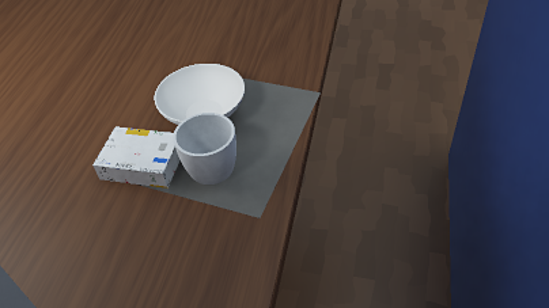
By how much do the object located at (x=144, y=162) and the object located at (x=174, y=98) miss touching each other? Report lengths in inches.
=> 0.6 in.
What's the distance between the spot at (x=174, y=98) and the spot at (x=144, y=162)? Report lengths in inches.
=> 6.4 in.
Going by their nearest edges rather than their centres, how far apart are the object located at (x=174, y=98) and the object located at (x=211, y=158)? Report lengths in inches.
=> 0.4 in.
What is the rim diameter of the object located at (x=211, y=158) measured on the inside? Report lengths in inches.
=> 3.2 in.
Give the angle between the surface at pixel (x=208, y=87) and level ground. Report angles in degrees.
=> 39°.
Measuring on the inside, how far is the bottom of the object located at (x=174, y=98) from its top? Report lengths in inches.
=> 1.8 in.
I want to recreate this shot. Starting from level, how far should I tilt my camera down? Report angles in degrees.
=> 47°.
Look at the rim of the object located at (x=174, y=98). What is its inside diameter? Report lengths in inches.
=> 5.7 in.
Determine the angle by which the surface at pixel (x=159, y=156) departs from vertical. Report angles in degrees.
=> 90°.
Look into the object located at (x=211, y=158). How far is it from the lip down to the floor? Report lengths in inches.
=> 2.8 in.
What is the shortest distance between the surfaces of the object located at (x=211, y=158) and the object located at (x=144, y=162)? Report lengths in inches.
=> 0.5 in.
